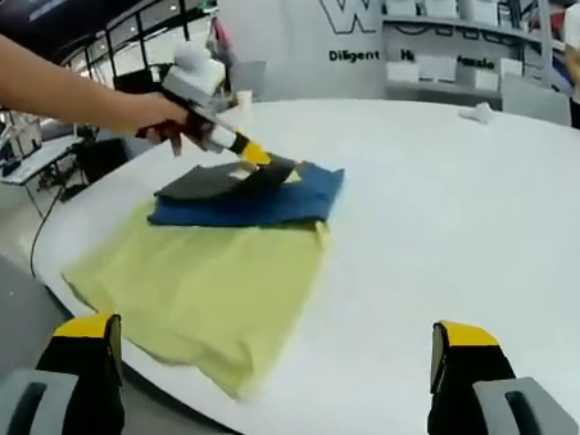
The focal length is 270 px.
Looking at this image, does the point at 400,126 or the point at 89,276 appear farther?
the point at 400,126

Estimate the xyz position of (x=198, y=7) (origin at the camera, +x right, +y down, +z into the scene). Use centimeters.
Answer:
(-126.3, -297.1, 282.2)

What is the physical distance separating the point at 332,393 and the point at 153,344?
0.174 meters

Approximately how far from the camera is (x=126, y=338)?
0.758 ft

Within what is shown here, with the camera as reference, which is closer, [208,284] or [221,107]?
[208,284]

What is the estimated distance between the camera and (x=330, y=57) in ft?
7.913

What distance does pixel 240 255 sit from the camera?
0.333 metres

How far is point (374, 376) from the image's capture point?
7.37 inches

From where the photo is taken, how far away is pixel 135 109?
27.8 centimetres

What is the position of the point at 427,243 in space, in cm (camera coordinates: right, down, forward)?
(17.3, 3.4, 31.0)

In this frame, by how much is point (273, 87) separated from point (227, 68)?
1.782 feet

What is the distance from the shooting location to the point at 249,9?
83.89 inches

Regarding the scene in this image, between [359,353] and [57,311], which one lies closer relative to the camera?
[359,353]

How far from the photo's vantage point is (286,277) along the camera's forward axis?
29.4cm

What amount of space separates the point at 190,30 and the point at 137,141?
7.212 feet

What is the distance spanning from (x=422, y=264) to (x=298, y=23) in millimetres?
2866

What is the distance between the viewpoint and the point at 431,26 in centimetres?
186.0
